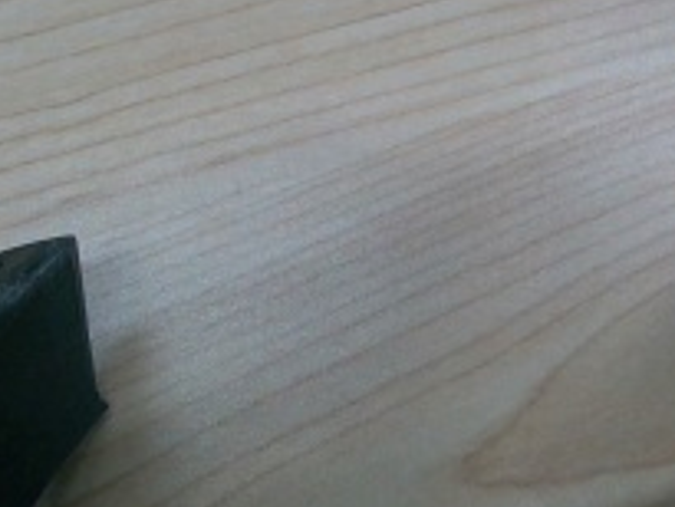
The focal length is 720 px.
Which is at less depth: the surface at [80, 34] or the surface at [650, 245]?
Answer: Looks like the surface at [650, 245].
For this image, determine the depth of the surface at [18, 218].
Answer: The surface at [18, 218] sits about 11cm away.
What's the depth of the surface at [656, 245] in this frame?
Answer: 11cm or so.
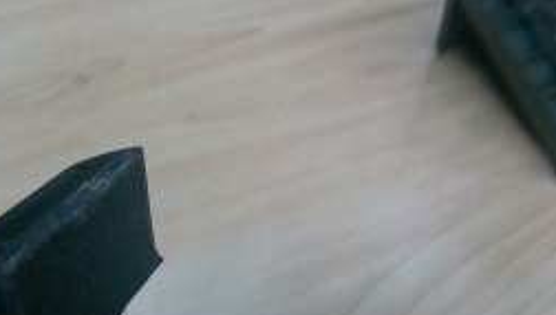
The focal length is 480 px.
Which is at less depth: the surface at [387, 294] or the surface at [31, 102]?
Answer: Looks like the surface at [387, 294].
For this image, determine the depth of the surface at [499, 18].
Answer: The surface at [499, 18] sits about 20cm away.
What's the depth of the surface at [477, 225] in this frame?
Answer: 18cm or so.
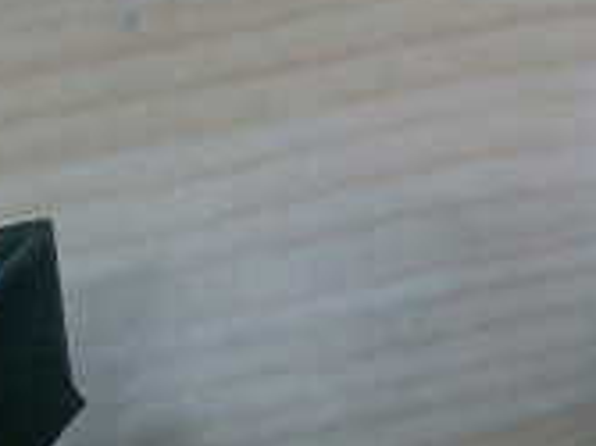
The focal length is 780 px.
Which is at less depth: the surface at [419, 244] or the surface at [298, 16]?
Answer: Looks like the surface at [419, 244].
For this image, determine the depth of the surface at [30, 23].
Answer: The surface at [30, 23] sits about 15cm away.
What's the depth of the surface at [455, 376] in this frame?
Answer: 11cm or so.
